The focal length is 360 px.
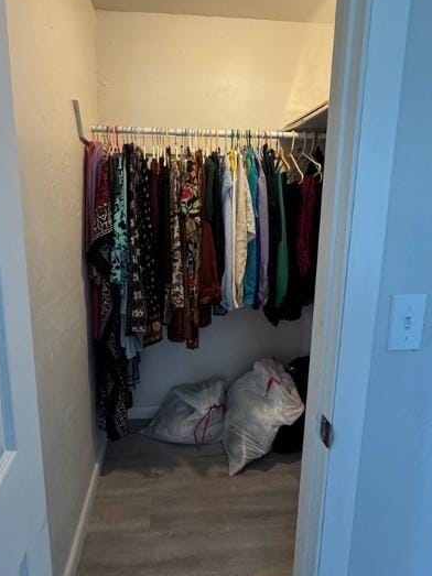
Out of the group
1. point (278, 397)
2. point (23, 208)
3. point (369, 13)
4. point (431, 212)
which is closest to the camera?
point (369, 13)

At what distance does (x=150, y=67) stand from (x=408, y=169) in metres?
1.76

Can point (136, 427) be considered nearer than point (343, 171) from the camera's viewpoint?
No

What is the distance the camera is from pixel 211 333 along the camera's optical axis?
2.32 metres

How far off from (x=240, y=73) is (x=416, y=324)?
1829 millimetres

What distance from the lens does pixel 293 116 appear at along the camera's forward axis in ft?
6.85

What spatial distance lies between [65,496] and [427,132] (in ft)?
5.05

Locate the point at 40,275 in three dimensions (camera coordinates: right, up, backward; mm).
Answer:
(-528, 39, -1041)

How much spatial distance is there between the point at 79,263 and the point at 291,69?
162 centimetres

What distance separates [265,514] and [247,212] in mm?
1410

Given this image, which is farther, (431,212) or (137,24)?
(137,24)

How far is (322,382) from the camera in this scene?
2.51 feet

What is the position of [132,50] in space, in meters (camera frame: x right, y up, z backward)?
(-0.46, 1.31, -1.86)

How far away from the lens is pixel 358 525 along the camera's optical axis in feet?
2.69

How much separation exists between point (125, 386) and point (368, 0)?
5.75ft

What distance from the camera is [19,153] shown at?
2.85 feet

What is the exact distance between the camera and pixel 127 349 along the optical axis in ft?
5.74

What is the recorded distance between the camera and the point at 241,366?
94.5 inches

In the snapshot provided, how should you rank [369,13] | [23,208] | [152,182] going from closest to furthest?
[369,13] → [23,208] → [152,182]

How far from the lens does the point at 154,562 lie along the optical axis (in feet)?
4.87

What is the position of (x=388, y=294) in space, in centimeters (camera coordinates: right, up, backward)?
(32, -1, -70)

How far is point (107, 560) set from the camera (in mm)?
1481

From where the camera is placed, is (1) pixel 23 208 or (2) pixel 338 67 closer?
(2) pixel 338 67
